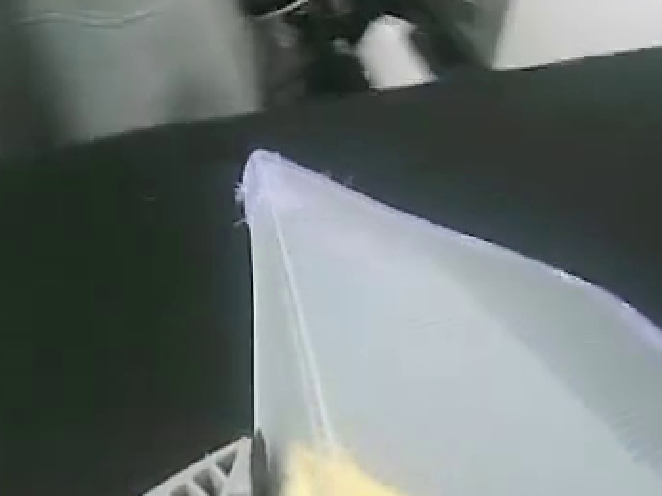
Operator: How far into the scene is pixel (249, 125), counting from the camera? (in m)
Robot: 0.397m
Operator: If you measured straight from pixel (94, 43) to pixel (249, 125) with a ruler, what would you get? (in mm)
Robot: 148mm
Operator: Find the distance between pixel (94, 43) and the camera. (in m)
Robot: 0.495m
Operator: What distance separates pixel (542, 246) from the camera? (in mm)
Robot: 365mm
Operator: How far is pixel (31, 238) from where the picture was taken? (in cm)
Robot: 35.4cm
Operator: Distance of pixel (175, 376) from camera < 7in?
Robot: no
